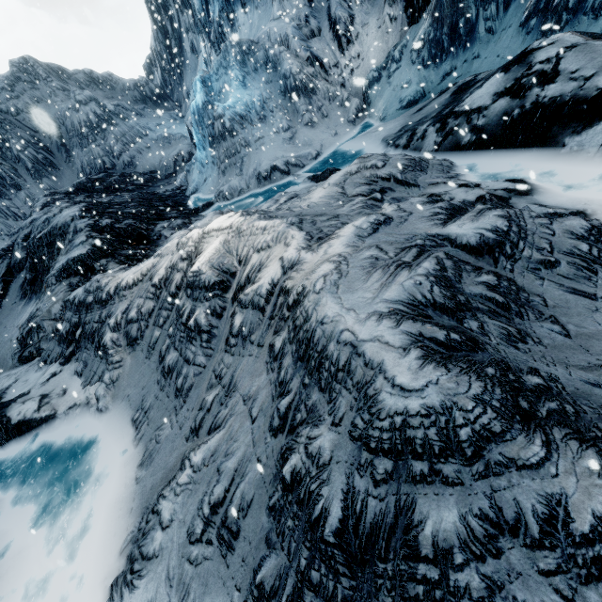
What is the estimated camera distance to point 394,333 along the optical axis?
7.88 feet

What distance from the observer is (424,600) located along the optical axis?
1710 mm

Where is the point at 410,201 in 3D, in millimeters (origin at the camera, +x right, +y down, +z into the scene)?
(1610, -1458, 4422)

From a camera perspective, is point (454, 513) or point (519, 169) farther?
point (519, 169)

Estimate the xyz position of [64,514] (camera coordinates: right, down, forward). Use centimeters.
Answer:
(-369, 334, 470)

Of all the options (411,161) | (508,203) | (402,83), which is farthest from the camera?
(402,83)

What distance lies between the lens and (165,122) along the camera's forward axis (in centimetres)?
2769

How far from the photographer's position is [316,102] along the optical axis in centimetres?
1271

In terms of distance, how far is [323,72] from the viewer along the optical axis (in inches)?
516

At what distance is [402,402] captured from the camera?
78.1 inches

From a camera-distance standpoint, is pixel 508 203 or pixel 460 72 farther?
pixel 460 72

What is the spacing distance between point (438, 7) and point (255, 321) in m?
13.1

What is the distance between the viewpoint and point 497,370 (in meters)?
2.13

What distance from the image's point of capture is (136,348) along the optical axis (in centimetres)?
618

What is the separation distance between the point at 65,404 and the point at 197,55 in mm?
33320

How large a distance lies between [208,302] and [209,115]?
13.4 meters

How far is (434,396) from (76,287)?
10.6 m

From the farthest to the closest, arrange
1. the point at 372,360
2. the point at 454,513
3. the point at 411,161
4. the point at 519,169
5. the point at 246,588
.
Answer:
1. the point at 411,161
2. the point at 519,169
3. the point at 246,588
4. the point at 372,360
5. the point at 454,513

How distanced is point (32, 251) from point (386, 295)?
14.4m

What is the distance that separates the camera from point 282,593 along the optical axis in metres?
2.23

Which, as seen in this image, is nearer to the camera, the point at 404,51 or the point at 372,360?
the point at 372,360

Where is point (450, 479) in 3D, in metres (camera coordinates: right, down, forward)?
(0.89, 1.06, 1.80)

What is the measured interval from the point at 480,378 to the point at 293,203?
6.00 meters
